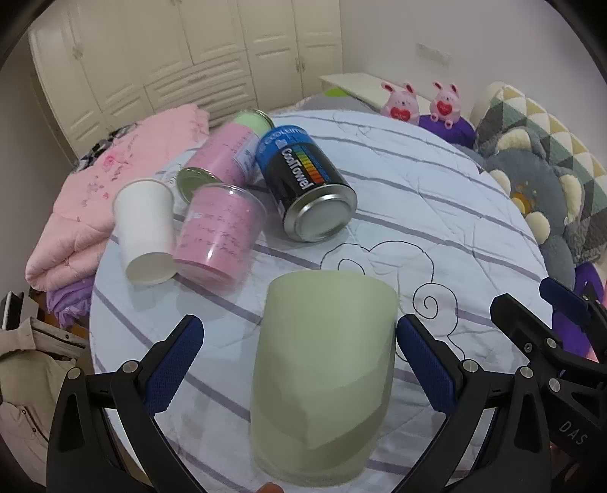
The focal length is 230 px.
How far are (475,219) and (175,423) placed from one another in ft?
1.114

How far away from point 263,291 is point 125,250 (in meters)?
0.127

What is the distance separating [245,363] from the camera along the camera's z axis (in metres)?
0.150

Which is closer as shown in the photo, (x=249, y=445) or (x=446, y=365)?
(x=446, y=365)

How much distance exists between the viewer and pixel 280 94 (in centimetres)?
158.7

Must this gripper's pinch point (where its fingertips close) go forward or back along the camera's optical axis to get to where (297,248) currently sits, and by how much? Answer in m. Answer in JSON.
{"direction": "forward", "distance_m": 0.074}

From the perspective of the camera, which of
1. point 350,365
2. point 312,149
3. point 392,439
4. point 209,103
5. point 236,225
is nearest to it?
point 350,365

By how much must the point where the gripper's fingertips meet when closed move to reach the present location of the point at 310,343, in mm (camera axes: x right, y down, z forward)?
(5, 4, -39)

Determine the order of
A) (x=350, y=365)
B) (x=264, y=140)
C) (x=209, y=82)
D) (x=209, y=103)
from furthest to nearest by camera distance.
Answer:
(x=209, y=103) → (x=209, y=82) → (x=264, y=140) → (x=350, y=365)

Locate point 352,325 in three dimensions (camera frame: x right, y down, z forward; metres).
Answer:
(0.023, 0.032, 0.093)

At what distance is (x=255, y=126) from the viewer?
24.0 cm

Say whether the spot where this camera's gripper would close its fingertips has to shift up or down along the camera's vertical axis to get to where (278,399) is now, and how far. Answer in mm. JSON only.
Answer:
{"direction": "down", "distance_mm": 29}

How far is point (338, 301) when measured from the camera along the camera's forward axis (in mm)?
98

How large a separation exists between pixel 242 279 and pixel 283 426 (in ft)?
0.428

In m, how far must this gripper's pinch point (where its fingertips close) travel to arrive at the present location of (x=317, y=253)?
0.077

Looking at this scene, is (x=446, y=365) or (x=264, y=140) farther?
(x=264, y=140)

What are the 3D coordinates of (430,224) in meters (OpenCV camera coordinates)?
(0.130, -0.025, 0.203)

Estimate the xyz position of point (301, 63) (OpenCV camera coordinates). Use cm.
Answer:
(2.7, -147.5, 142.5)

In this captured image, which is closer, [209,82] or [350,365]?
[350,365]

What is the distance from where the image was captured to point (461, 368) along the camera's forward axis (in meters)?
0.061

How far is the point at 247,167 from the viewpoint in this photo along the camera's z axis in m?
0.226

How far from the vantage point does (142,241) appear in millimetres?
162

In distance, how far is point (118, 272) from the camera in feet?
0.686

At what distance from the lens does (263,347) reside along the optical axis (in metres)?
0.104

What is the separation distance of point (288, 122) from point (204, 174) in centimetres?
21.6

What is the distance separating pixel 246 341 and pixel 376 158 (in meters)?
0.253

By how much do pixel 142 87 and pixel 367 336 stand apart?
1922 millimetres
